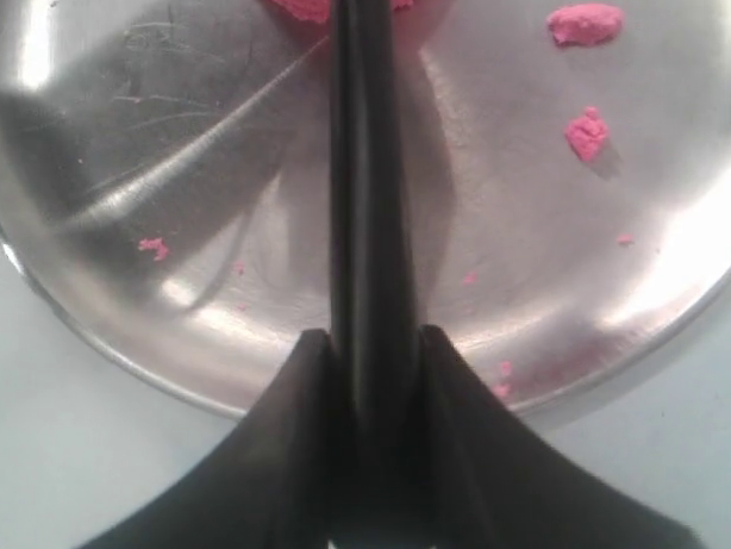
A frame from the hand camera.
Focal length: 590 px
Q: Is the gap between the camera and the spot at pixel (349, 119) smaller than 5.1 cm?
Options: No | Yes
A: No
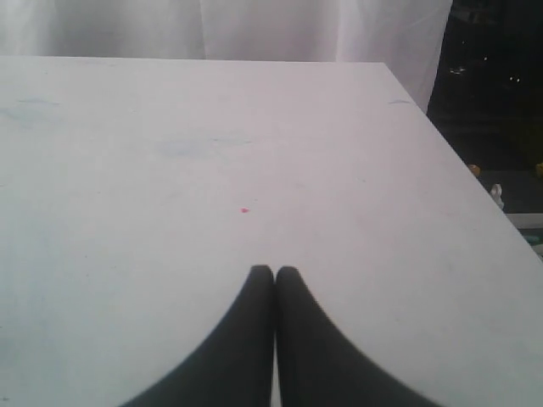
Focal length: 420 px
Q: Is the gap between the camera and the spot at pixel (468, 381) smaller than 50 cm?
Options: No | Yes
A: Yes
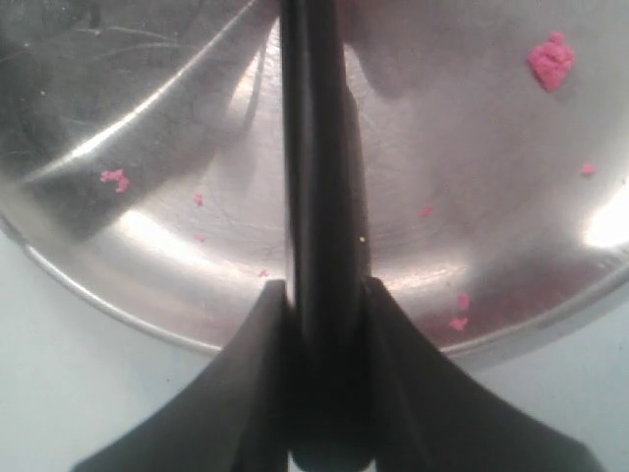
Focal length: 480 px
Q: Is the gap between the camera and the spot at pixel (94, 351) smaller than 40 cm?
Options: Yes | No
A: Yes
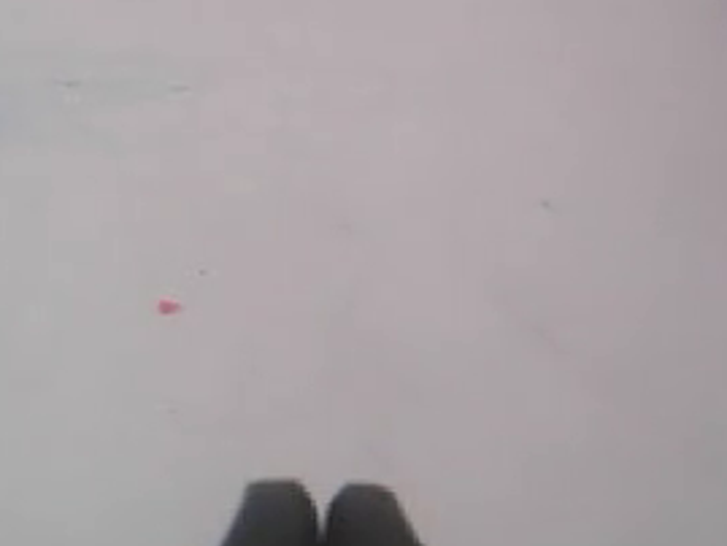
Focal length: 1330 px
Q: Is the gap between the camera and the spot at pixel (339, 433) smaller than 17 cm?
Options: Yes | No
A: No
